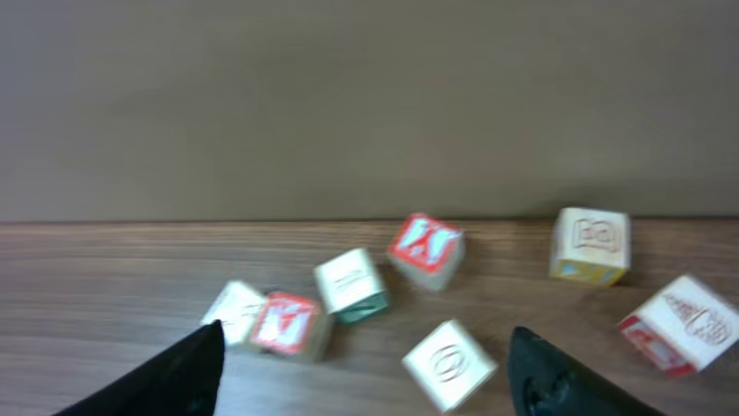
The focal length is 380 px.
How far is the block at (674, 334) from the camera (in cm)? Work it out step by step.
True size ~ 4.1 cm
Edge pixels: (648, 357), (720, 297)
Size in the image = sqrt((720 - 648)**2 + (357 - 297)**2) = 94 px
Depth = focal length * true size / size in the image = 380 * 4.1 / 94 = 16.6 cm
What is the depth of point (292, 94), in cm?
17.6
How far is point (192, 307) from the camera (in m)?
0.264
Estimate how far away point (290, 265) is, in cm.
26.2
